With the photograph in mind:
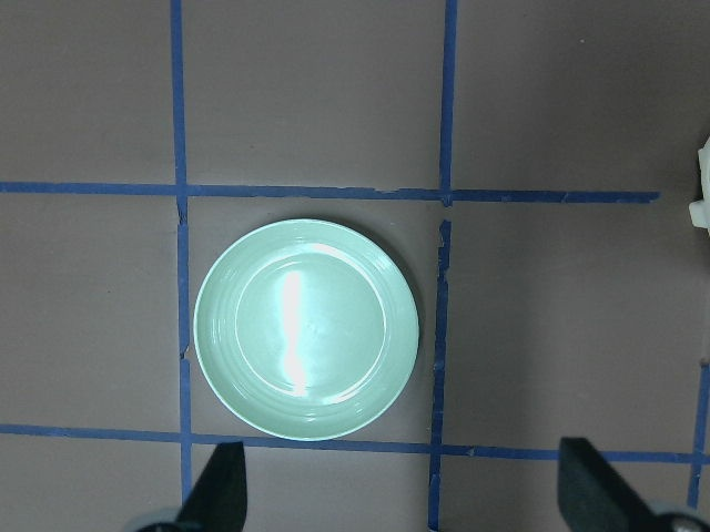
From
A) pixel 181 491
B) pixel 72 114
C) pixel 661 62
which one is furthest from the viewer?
pixel 181 491

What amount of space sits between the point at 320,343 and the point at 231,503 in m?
0.352

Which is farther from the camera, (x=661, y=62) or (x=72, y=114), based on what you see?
(x=72, y=114)

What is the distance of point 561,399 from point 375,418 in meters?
0.176

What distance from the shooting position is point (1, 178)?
19.10 inches

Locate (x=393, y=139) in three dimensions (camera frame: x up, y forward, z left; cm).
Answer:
(11.6, 46.1, -3.2)

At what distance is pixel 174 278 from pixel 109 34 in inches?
8.98

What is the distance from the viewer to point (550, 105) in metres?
0.450

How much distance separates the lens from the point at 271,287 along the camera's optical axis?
1.576 ft

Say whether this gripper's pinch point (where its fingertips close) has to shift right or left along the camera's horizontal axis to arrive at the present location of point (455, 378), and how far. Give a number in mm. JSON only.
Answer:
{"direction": "right", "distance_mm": 79}

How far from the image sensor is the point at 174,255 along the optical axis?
48.6cm

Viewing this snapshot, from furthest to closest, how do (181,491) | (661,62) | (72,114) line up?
(181,491) → (72,114) → (661,62)

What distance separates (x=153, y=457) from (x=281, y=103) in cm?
36.5

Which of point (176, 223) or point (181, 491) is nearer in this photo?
point (176, 223)

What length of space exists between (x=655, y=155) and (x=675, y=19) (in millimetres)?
115

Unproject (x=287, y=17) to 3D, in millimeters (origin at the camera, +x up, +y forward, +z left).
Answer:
(222, 454, 62)

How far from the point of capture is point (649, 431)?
0.482 meters

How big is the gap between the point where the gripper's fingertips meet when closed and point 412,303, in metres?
0.315

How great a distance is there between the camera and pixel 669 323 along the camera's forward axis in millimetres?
468

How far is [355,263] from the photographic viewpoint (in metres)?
0.473

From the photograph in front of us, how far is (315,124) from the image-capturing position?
46.4cm

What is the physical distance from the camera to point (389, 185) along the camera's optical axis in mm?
467

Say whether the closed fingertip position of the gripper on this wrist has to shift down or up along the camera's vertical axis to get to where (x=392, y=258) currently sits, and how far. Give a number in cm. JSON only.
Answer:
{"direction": "up", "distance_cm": 6.6}

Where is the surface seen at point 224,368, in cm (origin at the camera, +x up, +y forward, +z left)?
(-9.5, 48.6, 12.6)

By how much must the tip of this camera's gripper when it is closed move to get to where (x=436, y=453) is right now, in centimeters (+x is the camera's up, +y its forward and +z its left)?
(-12.2, 33.5, -6.3)

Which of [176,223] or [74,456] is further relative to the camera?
[74,456]

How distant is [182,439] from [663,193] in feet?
1.657
